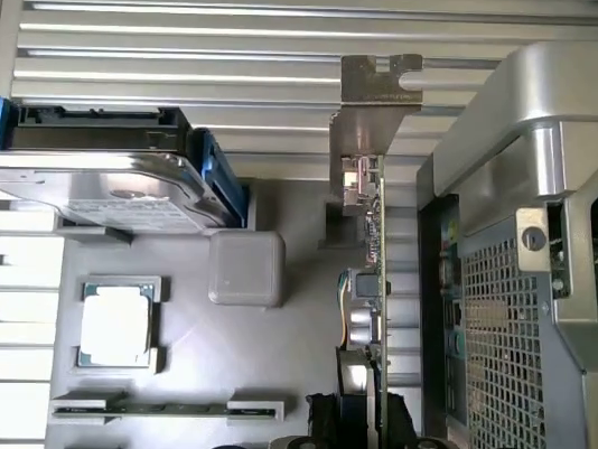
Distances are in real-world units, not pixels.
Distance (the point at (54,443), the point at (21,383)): 4.9 cm
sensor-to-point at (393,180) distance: 32.7 cm
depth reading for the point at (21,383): 31.1 cm
